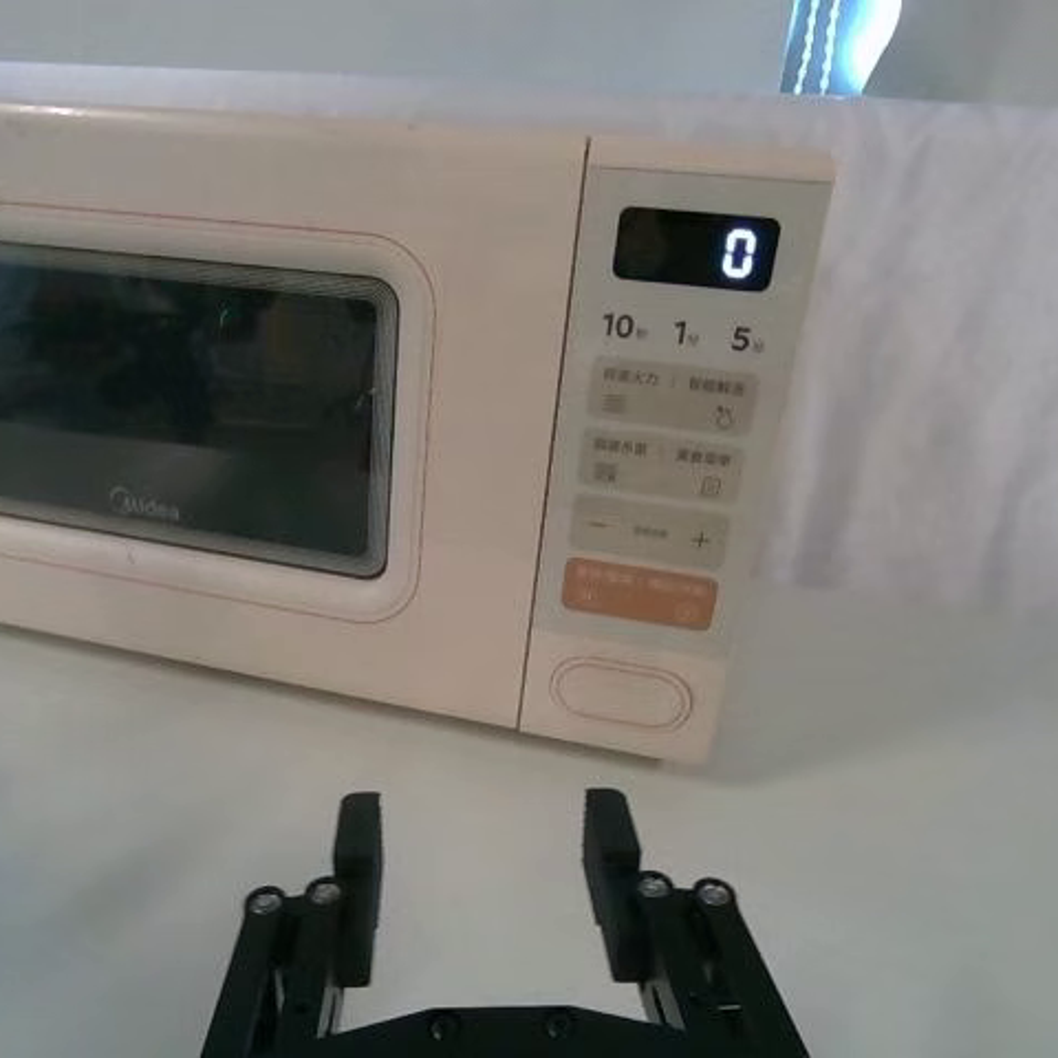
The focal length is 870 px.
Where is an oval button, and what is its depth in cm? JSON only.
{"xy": [620, 695], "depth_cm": 36.1}
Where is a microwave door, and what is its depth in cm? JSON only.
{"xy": [159, 406], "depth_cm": 37.2}
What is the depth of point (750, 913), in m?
0.312
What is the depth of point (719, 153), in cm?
28.3
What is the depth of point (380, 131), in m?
0.307
